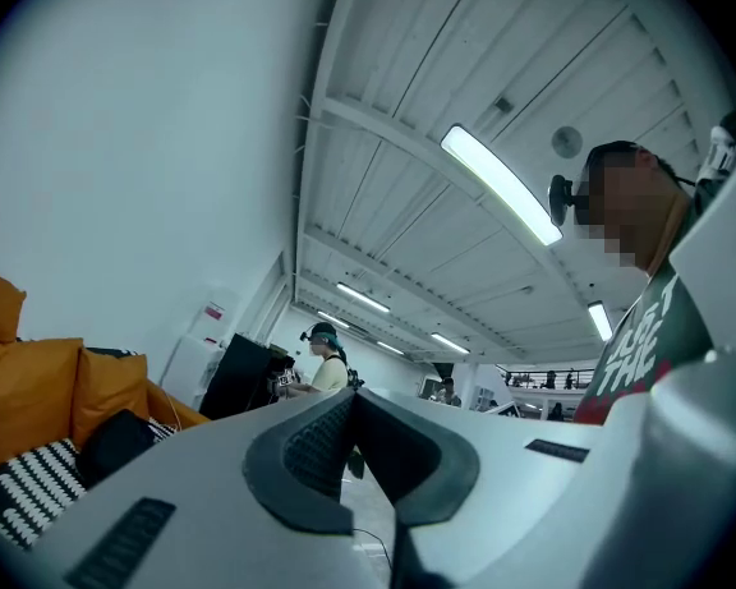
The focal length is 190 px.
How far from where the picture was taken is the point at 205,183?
0.73 m

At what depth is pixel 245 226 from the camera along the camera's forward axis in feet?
4.58

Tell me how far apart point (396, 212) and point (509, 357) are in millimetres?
3904

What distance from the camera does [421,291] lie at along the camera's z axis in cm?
312.5

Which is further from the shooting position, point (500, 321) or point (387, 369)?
point (387, 369)

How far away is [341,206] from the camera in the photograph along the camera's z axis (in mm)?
2243

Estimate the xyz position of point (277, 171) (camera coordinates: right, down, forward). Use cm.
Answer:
(-77.7, -108.3, 142.1)

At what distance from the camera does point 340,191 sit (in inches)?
79.64

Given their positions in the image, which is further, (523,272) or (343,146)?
(523,272)

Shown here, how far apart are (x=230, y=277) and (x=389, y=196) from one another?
5.755ft

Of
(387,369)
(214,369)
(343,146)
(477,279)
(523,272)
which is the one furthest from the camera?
(387,369)

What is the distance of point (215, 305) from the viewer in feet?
4.10

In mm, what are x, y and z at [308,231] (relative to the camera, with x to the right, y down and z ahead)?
(-878, -937, 2712)

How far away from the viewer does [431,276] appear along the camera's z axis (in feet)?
9.37

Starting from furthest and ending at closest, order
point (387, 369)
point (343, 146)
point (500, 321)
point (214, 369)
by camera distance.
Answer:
point (387, 369) > point (500, 321) > point (343, 146) > point (214, 369)

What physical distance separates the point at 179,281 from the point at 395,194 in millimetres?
1961

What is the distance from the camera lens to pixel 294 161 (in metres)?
1.59

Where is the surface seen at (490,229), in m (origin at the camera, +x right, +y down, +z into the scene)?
(1.242, -0.658, 1.741)

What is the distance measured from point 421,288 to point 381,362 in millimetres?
2048

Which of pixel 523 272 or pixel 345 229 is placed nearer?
pixel 523 272

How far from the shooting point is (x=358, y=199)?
2068mm

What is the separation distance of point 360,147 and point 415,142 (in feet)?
1.92

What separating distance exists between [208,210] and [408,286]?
2.72 metres
